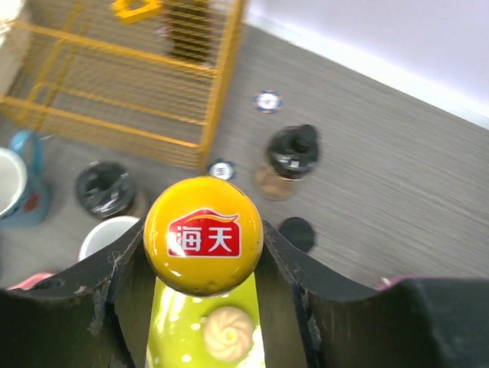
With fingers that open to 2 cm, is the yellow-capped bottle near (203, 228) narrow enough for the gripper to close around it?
no

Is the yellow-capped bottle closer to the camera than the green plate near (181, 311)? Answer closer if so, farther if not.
closer

